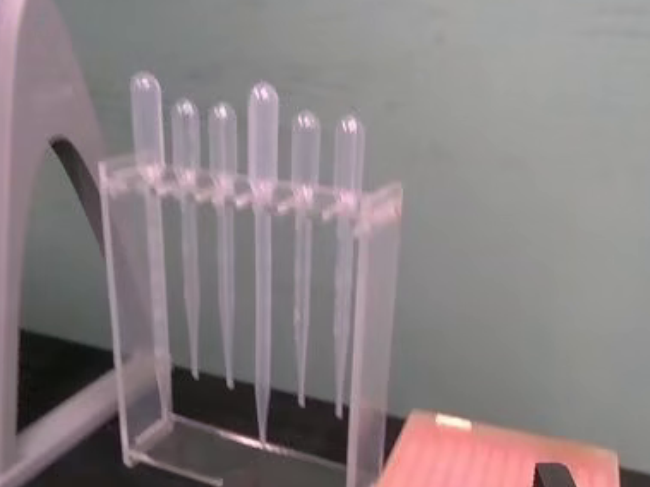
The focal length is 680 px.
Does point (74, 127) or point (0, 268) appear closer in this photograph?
point (0, 268)

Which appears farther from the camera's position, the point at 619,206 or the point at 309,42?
the point at 309,42

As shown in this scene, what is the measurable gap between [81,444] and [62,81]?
22.8 cm

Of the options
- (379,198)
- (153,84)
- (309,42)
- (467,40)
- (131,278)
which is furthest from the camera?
(309,42)

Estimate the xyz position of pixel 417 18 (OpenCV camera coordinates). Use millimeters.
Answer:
(91, -219, 664)

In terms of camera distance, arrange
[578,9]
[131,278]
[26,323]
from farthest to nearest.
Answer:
[26,323] → [578,9] → [131,278]

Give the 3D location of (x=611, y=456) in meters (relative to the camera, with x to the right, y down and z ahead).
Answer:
(0.150, 0.112, 0.345)

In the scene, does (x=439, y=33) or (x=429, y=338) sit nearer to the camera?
(x=439, y=33)

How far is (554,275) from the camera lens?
69.4 cm

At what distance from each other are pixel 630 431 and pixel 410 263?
304mm

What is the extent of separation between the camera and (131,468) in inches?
16.43

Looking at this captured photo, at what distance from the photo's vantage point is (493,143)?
2.211 feet

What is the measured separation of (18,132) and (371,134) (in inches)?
16.56

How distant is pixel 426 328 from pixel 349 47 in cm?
32.3

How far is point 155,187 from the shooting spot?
0.36m

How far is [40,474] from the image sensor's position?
0.41m

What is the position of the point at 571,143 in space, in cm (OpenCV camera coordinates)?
(23.7, -9.6, 64.5)

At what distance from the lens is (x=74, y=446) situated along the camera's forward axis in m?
0.43

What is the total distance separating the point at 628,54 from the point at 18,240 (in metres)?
0.53

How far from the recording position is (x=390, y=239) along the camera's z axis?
1.091 feet

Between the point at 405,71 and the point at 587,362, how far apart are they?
364 millimetres

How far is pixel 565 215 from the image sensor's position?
67.0 cm

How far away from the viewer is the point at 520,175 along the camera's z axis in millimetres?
674
